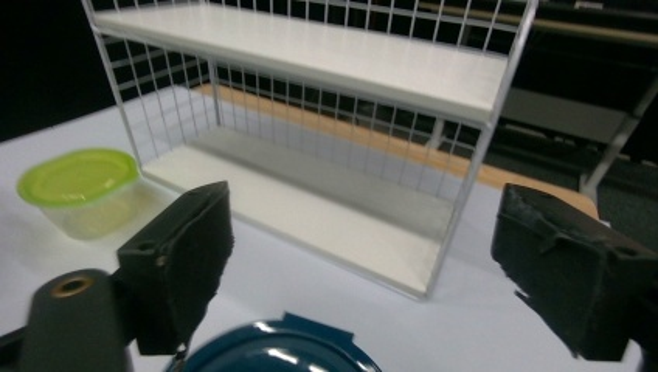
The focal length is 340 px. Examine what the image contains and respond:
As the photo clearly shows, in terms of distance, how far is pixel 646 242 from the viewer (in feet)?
4.371

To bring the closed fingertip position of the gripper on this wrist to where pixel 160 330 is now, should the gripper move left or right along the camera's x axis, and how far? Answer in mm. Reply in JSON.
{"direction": "left", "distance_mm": 42}

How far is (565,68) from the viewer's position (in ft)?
4.837

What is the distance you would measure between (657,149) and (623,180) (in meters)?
0.347

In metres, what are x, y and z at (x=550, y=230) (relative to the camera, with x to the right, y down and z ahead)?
(0.047, 0.009, 0.071)

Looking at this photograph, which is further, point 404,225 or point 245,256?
point 404,225

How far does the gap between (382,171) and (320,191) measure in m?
0.099

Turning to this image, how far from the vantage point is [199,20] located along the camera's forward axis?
1.182 ft

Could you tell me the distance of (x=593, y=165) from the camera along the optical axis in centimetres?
178.7

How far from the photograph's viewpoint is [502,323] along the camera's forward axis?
311 millimetres

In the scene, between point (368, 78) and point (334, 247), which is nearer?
point (368, 78)

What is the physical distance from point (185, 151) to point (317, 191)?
21.1cm

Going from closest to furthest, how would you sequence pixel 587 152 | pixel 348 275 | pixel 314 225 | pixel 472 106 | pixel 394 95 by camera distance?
pixel 472 106 < pixel 394 95 < pixel 348 275 < pixel 314 225 < pixel 587 152

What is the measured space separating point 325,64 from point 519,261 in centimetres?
21.9

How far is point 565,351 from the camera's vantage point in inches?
11.49

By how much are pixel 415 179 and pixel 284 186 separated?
0.184 metres

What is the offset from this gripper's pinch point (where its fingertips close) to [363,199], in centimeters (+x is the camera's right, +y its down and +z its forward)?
(3.6, 1.1, 31.4)

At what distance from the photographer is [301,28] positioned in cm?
36.4

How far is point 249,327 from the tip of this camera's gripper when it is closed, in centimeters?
15.0

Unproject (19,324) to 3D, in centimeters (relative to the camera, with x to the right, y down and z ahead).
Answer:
(-25.9, 11.7, 28.1)

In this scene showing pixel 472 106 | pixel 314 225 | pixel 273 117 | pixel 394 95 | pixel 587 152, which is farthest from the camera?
pixel 587 152

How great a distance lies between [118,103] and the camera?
39.8 cm

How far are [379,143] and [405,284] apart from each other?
0.988 feet

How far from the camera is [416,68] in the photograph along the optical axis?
0.270 meters

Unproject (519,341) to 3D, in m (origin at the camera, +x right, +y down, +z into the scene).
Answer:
(0.169, 0.139, 0.297)

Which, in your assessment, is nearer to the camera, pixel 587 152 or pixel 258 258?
pixel 258 258

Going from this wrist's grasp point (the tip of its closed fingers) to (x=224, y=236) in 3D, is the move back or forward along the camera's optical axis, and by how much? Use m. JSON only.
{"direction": "back", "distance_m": 0.025}
